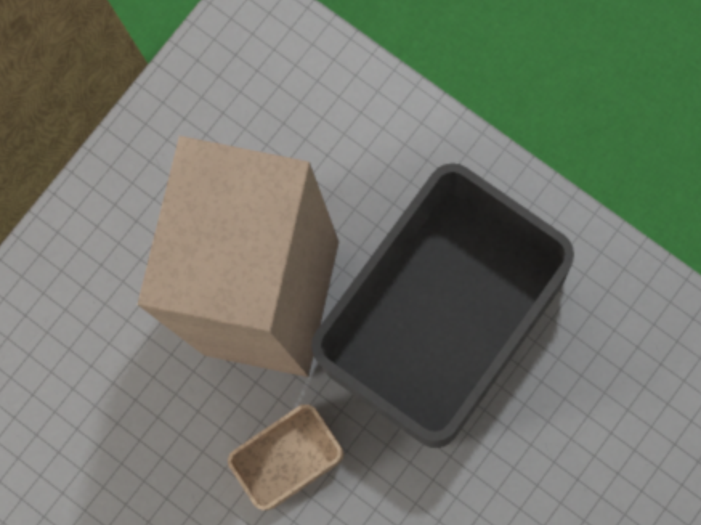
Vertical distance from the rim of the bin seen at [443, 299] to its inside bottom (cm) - 7.0 cm
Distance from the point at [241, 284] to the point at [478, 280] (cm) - 26.4 cm
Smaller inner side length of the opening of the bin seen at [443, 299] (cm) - 10.0 cm
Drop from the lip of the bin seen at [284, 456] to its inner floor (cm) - 2.1 cm
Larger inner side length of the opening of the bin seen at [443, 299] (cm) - 15.2 cm
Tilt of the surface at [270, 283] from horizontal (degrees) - 1°
